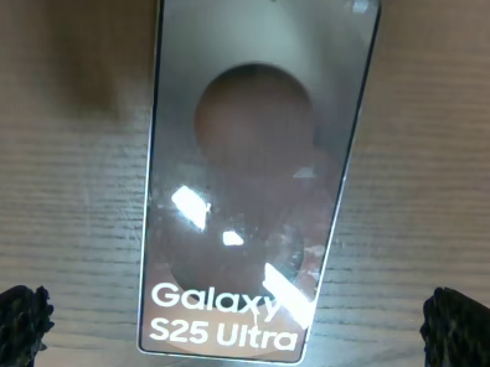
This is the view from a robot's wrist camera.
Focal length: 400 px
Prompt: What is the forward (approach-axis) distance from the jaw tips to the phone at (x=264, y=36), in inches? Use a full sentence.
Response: To be level with the phone at (x=264, y=36), the gripper must still advance 3.0 inches.

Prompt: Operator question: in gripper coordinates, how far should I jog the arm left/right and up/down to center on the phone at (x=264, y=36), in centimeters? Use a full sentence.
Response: To line the gripper up with the phone at (x=264, y=36) in its own frame, it should move 1.0 centimeters right and 5.2 centimeters up.

